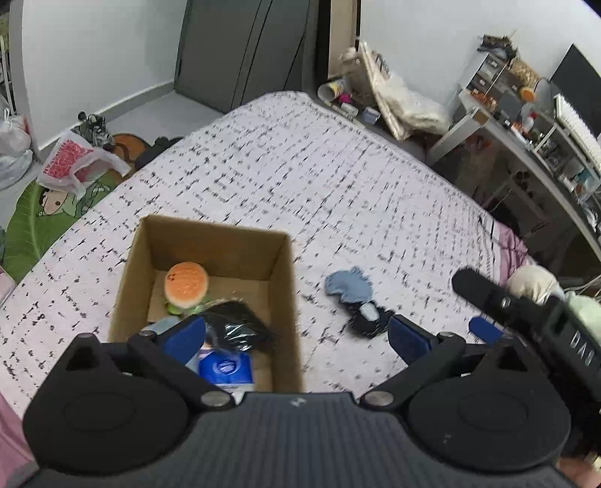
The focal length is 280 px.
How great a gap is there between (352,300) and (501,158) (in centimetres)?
95.7

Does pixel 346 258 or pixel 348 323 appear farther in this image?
pixel 346 258

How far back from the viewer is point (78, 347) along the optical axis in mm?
69

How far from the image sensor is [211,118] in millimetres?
1327

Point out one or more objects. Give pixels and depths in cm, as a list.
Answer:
- burger plush (187, 284): 28.2 cm
- bedspread (300, 169): 50.4 cm
- blue-and-black soft toy (357, 297): 34.7 cm
- blue packet (225, 370): 24.2 cm
- cardboard box (289, 300): 25.2 cm

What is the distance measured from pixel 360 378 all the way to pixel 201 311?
0.651 feet

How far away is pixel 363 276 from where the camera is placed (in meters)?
0.372

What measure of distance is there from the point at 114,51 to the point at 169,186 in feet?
3.692

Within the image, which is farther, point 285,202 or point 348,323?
point 285,202

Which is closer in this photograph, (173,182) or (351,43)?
(173,182)

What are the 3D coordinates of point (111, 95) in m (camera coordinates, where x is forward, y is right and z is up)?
(0.995, -0.919, 0.767)

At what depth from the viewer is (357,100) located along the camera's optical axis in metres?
0.828

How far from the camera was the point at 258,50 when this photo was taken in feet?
3.533

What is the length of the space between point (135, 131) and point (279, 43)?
0.799 metres

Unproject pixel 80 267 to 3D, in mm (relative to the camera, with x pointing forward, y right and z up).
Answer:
(269, -268, -20)

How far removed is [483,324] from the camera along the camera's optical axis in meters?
0.207

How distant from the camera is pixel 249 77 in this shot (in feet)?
3.917

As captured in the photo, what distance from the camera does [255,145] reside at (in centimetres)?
49.6
